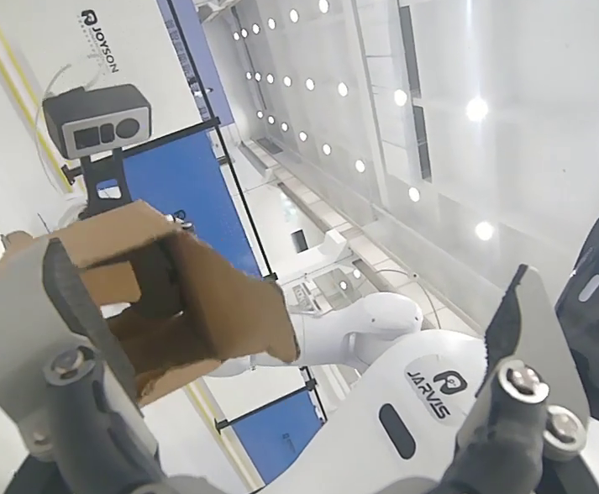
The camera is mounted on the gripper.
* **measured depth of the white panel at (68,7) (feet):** 8
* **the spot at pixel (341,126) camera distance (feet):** 24
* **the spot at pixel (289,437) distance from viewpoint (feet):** 12
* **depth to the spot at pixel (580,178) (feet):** 13
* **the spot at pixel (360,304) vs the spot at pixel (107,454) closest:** spot at pixel (107,454)
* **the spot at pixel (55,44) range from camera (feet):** 8
